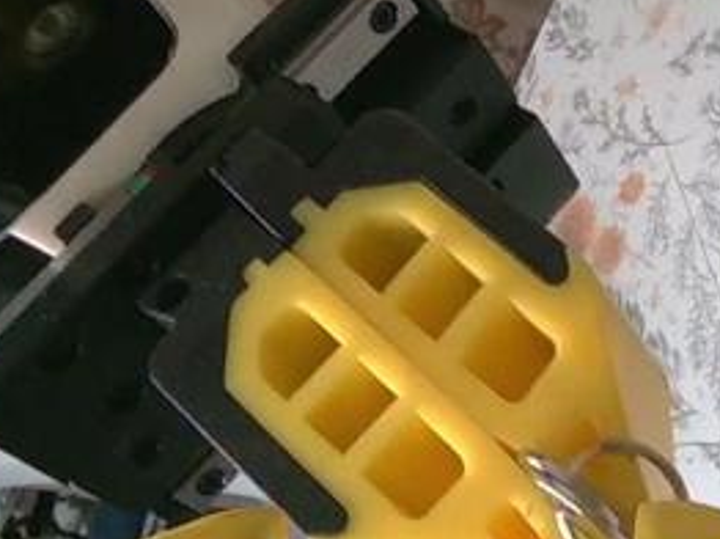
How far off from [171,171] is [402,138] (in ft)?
0.135

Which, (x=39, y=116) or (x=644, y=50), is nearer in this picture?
(x=39, y=116)

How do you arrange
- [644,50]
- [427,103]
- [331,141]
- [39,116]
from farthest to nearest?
[644,50]
[427,103]
[331,141]
[39,116]

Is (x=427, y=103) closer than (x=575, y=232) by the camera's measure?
Yes

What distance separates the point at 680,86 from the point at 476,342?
496 millimetres

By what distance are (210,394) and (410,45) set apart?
7.7 cm

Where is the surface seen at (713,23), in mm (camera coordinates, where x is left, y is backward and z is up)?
(-198, -578, 138)

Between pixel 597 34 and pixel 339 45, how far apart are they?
1.752 ft

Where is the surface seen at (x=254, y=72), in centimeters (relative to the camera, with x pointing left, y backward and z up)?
(1.8, -18.3, 3.4)

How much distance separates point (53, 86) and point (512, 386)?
70 mm

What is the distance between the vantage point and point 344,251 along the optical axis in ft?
0.494

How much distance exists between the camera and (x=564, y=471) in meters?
0.130

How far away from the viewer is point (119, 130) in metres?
0.180

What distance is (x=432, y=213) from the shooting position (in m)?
0.148

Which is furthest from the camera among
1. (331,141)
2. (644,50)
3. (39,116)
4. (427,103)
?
(644,50)

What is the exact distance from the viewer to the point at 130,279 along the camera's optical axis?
0.173m

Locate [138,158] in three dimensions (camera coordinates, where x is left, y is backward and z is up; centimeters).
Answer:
(3.7, -18.3, 1.9)

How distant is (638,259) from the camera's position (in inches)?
23.77

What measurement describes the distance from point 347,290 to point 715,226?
445mm

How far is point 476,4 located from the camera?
2.654 feet

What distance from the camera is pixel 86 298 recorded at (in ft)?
0.560

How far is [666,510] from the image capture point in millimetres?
88
